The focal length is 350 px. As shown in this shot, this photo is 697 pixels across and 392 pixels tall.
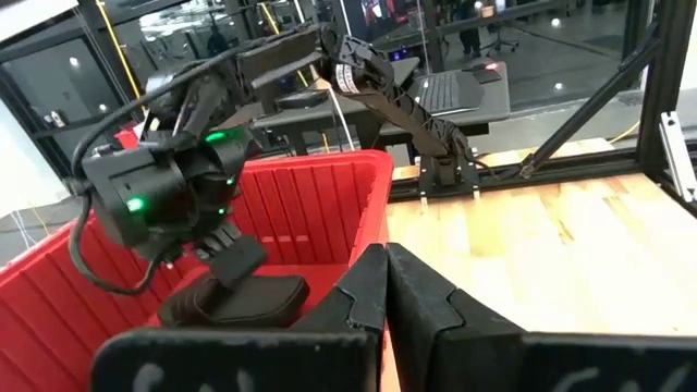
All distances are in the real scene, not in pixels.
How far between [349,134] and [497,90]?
1.591 feet

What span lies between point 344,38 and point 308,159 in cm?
18.0

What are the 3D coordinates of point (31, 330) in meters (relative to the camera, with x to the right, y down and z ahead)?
(-0.385, 0.157, 0.420)

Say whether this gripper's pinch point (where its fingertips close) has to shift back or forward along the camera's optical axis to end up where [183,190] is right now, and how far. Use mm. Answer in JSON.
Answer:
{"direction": "forward", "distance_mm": 203}

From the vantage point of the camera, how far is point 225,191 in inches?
13.93

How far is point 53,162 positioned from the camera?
14.936 ft

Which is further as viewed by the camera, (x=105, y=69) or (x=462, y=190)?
(x=105, y=69)

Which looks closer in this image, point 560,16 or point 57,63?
point 560,16

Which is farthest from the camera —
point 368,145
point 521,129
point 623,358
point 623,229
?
point 521,129

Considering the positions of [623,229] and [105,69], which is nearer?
[623,229]

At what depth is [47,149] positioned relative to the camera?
448.3 centimetres

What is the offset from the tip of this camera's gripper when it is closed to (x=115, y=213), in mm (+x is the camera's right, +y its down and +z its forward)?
(-196, -8, 166)

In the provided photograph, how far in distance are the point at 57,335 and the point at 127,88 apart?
4.385 meters

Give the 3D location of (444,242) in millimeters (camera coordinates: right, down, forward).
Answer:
(168, 76, 634)

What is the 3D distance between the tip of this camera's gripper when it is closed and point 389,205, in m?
0.687

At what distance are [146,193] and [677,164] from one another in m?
0.780

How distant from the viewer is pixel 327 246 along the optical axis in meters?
0.606

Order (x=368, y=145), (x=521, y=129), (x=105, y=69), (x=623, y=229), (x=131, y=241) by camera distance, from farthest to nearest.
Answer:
1. (x=105, y=69)
2. (x=521, y=129)
3. (x=368, y=145)
4. (x=623, y=229)
5. (x=131, y=241)

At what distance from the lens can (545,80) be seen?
11.705 ft

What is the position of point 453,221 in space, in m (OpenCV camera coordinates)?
(0.197, 0.042, 0.680)

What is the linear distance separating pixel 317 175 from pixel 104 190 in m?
0.309

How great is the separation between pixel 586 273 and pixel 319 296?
0.393 m

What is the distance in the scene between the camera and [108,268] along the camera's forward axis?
520 mm

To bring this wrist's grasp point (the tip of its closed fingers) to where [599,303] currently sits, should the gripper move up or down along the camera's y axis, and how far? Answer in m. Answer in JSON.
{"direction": "down", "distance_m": 0.115}

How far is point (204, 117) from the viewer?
12.13 inches

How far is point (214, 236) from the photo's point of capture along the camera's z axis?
412mm

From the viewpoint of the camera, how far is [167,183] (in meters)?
0.301
